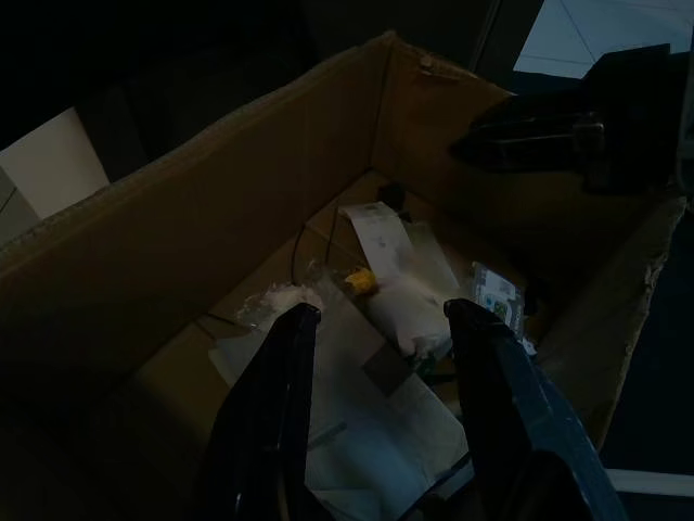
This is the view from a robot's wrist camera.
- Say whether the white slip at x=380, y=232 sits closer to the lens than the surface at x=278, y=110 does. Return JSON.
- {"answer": false}
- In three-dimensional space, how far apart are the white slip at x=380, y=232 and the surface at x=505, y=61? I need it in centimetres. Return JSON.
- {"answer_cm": 28.6}
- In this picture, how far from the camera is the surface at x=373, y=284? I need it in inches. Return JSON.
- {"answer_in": 15.2}
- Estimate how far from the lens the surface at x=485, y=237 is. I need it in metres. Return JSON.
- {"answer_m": 0.492}
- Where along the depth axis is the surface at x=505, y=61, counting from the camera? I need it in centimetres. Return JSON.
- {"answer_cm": 53.2}
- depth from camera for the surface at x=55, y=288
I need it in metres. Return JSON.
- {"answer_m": 0.251}
